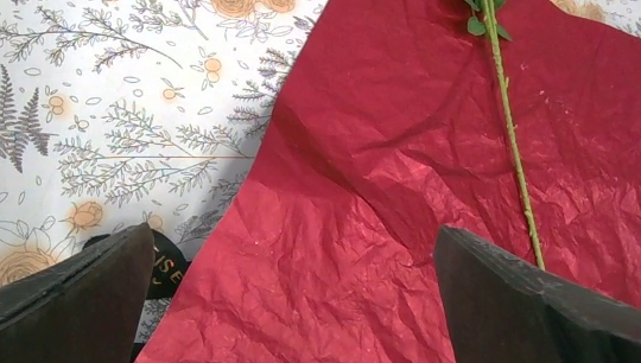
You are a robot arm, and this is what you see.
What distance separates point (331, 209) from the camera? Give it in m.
~0.377 metres
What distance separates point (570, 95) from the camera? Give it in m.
~0.512 metres
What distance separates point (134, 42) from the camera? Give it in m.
~0.378 metres
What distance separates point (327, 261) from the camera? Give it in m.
~0.374 metres
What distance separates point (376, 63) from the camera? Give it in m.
~0.446 metres
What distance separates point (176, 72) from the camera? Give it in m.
~0.383 metres
